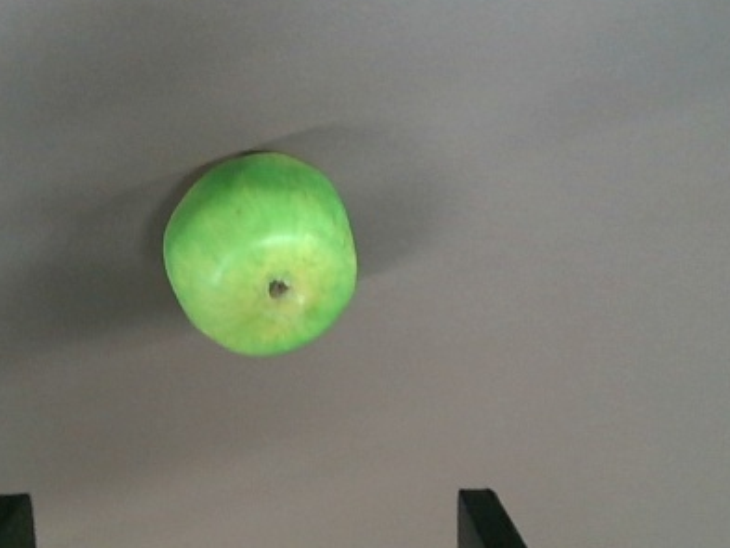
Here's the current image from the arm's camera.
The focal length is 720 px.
Q: How far off are the gripper fingertips from the green apple seen at (262,255) (centimetres)? Digits only.
A: 11.9
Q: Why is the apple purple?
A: It isn't purple; it's green.
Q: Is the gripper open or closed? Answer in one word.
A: Open
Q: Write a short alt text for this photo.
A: A single round fruit rests on a plain surface, with two dark gripper tips at the bottom edge.
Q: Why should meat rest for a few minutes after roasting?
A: Resting lets the juices settle back into the meat, so less runs out when it is sliced.
